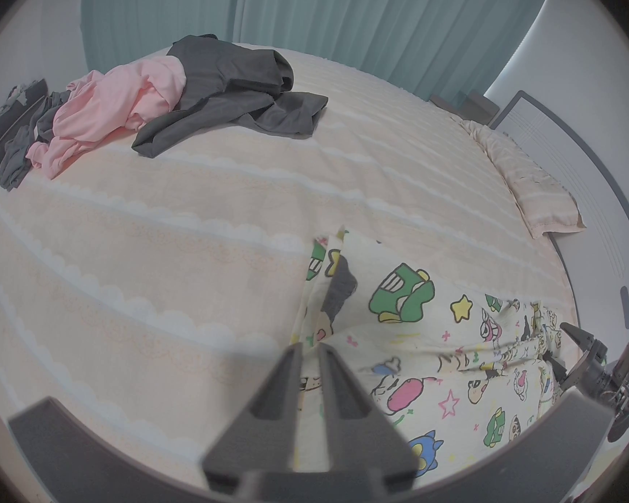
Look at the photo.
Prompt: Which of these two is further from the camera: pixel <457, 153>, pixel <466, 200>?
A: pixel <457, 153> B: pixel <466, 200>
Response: A

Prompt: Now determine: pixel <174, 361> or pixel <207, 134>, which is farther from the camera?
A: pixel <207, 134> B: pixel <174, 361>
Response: A

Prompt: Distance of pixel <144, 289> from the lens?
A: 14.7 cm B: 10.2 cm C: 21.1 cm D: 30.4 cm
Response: B

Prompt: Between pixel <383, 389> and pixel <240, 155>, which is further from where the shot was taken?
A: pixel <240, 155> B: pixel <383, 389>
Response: A

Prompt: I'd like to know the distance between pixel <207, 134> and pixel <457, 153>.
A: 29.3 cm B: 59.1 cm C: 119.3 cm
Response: B

